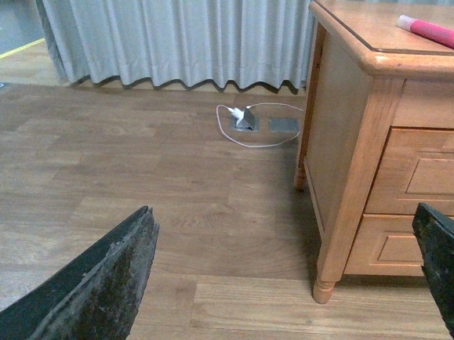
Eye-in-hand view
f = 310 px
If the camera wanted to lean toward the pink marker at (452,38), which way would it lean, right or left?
Right

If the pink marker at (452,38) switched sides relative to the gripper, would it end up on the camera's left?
Yes

